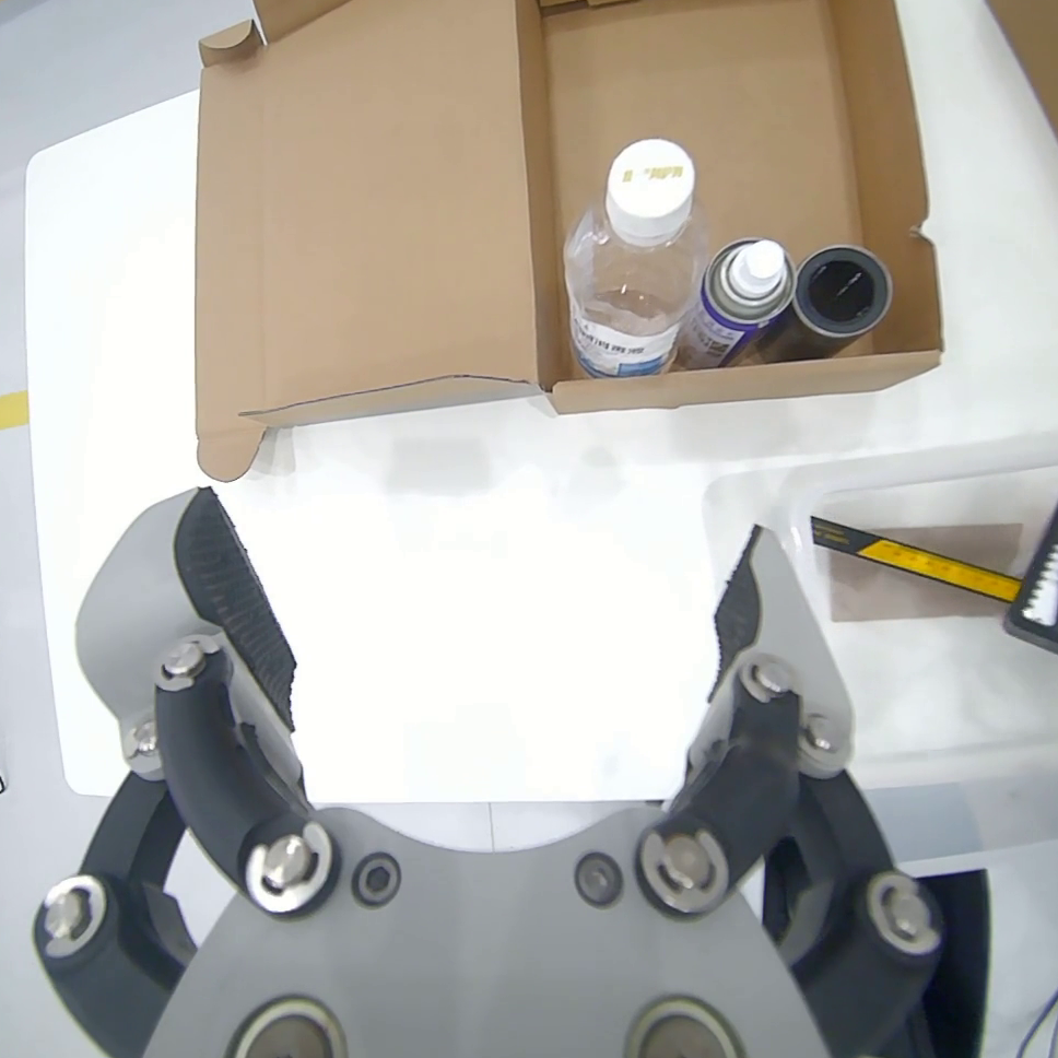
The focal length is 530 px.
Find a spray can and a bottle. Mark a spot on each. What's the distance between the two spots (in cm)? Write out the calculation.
Spray can: pixel (743, 301), depth: about 25.1 cm
Bottle: pixel (636, 257), depth: about 20.5 cm
Offset across the image: about 6.4 cm
Depth offset = 25.1 - 20.5 = 4.6 cm
Total distance = sqrt(offset across the image^2 + depth offset^2) = sqrt(6.4^2 + 4.6^2) = 7.9 cm
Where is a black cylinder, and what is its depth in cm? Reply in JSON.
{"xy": [838, 294], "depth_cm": 28.4}
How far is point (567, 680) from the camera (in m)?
0.365
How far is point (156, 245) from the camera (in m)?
0.428
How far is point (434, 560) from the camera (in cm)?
38.3
